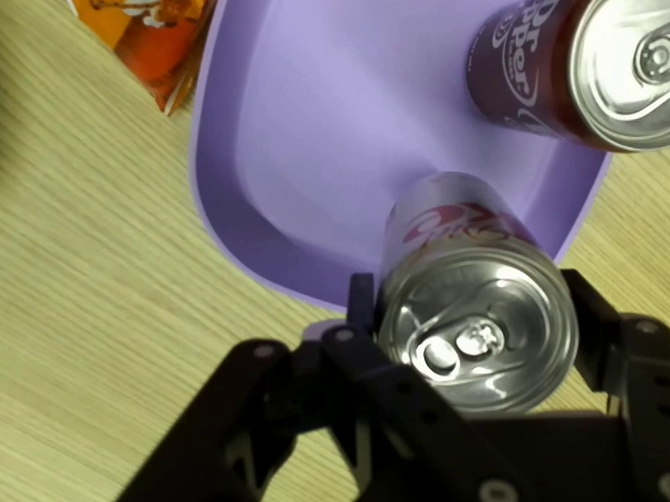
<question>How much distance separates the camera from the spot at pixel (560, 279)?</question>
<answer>In camera coordinates, the spot at pixel (560, 279) has a depth of 13.4 cm.</answer>
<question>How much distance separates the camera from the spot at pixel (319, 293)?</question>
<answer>In camera coordinates, the spot at pixel (319, 293) has a depth of 25.0 cm.</answer>
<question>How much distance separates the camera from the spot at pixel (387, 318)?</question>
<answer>In camera coordinates, the spot at pixel (387, 318) has a depth of 14.1 cm.</answer>
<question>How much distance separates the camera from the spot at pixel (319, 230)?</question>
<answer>In camera coordinates, the spot at pixel (319, 230) has a depth of 26.7 cm.</answer>
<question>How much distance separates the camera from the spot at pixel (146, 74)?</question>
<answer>In camera coordinates, the spot at pixel (146, 74) has a depth of 21.9 cm.</answer>
